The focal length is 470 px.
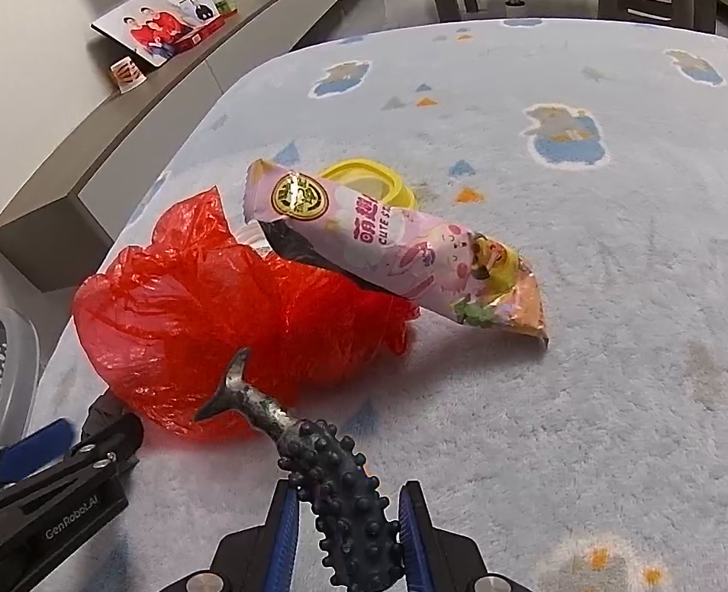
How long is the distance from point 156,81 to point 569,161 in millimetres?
1001

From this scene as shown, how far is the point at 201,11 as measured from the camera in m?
1.249

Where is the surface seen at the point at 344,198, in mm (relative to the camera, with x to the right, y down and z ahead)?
(-6, -33, 155)

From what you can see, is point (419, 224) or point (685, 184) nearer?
point (419, 224)

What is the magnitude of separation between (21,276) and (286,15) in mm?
1178

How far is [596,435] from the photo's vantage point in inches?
6.09

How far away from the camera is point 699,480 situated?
130mm

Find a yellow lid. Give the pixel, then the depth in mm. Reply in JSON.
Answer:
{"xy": [368, 179], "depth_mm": 275}

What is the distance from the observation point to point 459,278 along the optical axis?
0.576ft

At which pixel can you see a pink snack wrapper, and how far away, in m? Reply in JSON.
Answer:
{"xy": [406, 252], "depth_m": 0.161}

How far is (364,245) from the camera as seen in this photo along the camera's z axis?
15.4 centimetres

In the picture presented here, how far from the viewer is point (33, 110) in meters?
0.837

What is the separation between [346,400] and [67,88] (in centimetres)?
118.6

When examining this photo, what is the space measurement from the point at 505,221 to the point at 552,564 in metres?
0.170

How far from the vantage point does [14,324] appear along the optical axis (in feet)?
0.945

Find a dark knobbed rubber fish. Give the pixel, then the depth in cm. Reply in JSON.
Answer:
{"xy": [337, 473], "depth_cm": 10.6}

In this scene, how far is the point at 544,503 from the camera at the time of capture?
14.4cm

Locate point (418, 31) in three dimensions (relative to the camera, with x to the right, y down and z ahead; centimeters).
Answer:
(6.5, -31.6, 48.9)

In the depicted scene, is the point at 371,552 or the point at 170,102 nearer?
the point at 371,552

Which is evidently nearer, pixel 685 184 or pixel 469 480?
pixel 469 480
